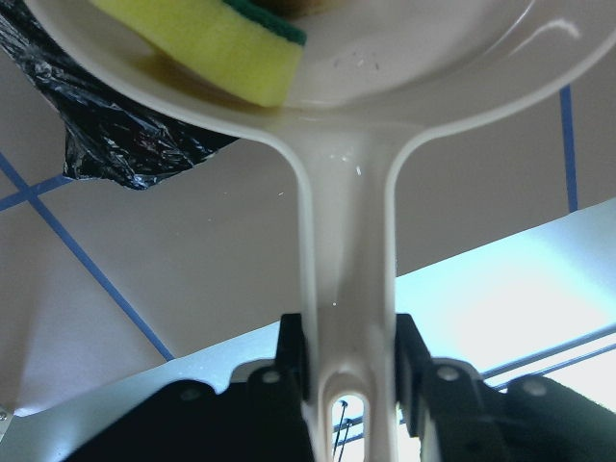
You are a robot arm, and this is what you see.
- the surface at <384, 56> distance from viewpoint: 19.1 cm
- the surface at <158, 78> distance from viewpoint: 17.0 cm
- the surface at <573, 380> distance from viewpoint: 184.8 cm
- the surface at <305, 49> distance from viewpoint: 19.0 cm
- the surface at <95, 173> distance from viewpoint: 28.2 cm
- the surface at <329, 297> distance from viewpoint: 14.7 cm
